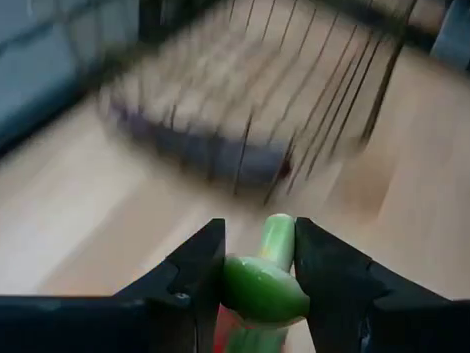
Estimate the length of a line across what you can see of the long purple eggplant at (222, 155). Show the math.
Actual size ≈ 15.9 cm
Opposite edges: (118, 126), (288, 174)
Apparent size = √((288 - 118)² + (174 - 126)²) = 177 px
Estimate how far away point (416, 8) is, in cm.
51.4
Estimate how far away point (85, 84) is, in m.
0.305
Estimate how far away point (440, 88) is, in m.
0.418
